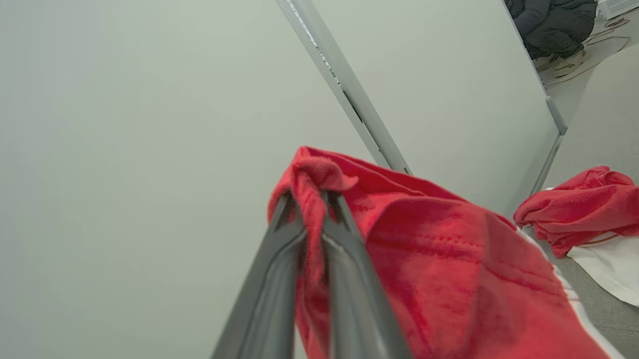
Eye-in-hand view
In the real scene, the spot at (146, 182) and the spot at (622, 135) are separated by 89.7 centimetres, point to point.
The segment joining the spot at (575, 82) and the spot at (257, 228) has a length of 206.8 centimetres.
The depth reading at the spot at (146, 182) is 43.2 centimetres.
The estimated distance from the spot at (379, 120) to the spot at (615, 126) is 50.4 centimetres.
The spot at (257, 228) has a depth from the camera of 52.6 centimetres.
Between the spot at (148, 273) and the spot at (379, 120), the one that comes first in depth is the spot at (148, 273).
